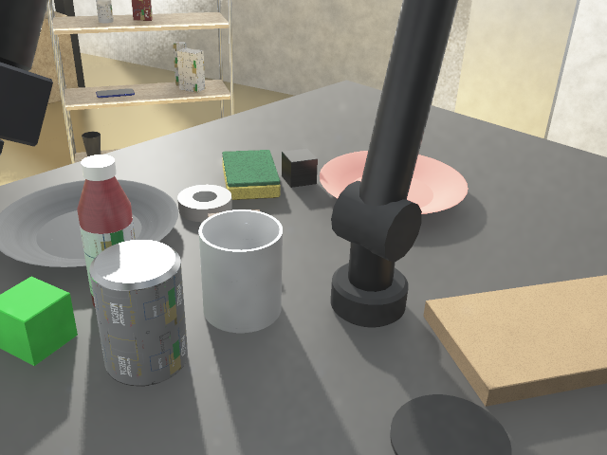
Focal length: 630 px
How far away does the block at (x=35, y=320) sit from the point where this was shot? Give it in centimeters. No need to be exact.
56

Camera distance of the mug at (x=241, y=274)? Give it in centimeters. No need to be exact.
59

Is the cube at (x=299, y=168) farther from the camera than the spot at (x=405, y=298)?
Yes

